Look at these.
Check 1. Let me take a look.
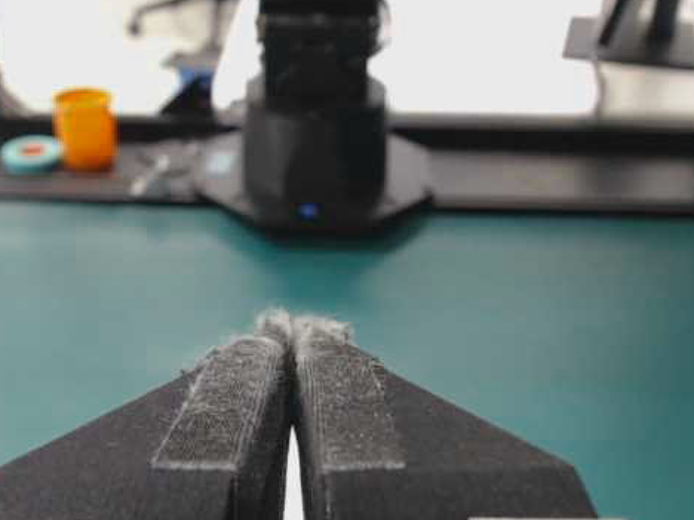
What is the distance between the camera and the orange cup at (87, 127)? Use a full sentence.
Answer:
The orange cup at (87, 127) sits 86.2 centimetres from the camera.
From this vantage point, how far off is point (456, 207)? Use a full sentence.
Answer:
The photo places point (456, 207) at a depth of 84.5 centimetres.
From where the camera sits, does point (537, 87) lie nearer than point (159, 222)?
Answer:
No
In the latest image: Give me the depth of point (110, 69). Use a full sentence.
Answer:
The distance from the camera to point (110, 69) is 114.4 centimetres.
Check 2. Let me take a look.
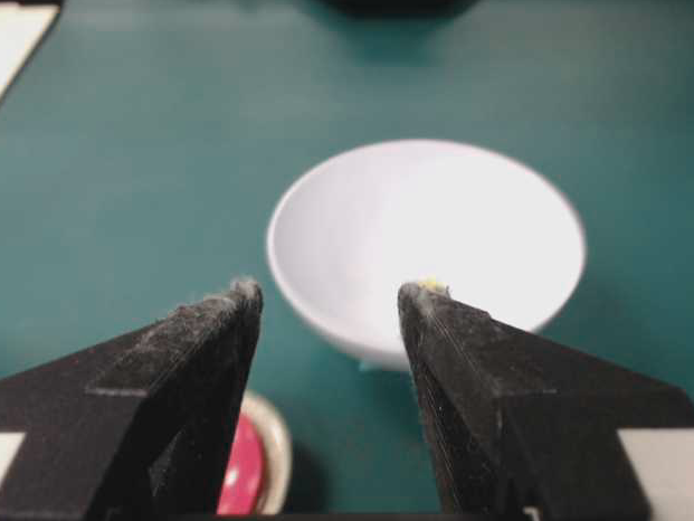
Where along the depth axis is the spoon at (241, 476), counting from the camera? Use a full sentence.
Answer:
In this image, the depth of the spoon at (241, 476) is roughly 30.9 centimetres.
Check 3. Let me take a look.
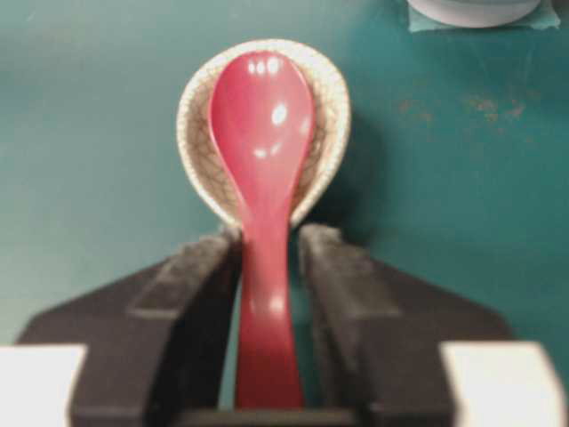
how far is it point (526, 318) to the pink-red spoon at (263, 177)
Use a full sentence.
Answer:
Point (526, 318) and the pink-red spoon at (263, 177) are 9.5 centimetres apart.
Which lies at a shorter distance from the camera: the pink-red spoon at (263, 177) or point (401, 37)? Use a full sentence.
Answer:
Of the pink-red spoon at (263, 177) and point (401, 37), nearest the camera position is the pink-red spoon at (263, 177).
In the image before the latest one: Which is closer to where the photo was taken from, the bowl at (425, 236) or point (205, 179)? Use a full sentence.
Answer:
When the bowl at (425, 236) and point (205, 179) are compared by distance to the camera, the closer is the bowl at (425, 236).
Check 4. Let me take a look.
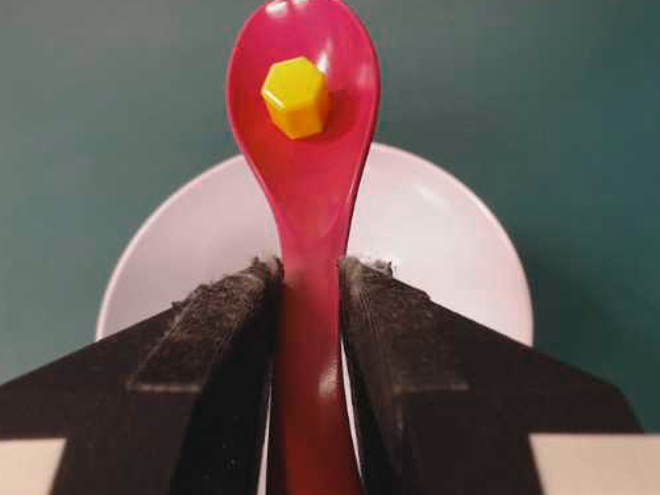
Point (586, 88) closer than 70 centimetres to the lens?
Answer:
Yes
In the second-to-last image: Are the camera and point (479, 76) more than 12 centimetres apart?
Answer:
Yes
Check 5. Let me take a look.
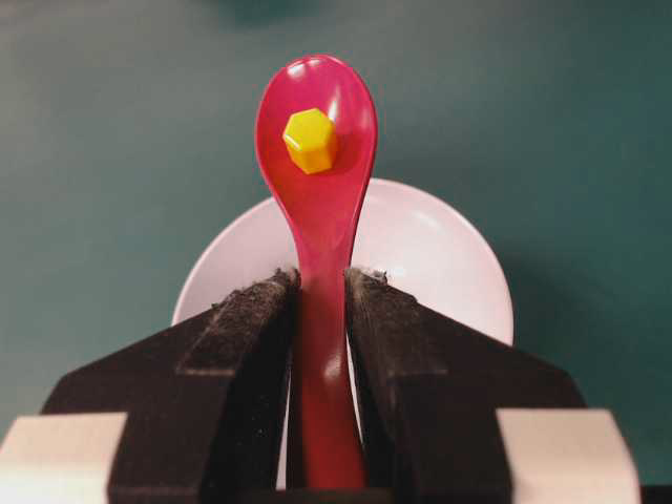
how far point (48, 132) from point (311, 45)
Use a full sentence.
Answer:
The distance of point (48, 132) from point (311, 45) is about 20.2 centimetres.
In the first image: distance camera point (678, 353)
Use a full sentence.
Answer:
The photo places point (678, 353) at a depth of 66.9 centimetres.
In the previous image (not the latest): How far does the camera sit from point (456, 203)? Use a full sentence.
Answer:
The camera's distance to point (456, 203) comes out to 32.2 centimetres.
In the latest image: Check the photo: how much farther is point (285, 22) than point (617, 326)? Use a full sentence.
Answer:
Point (285, 22) is more remote from the camera than point (617, 326) by 16.9 centimetres.
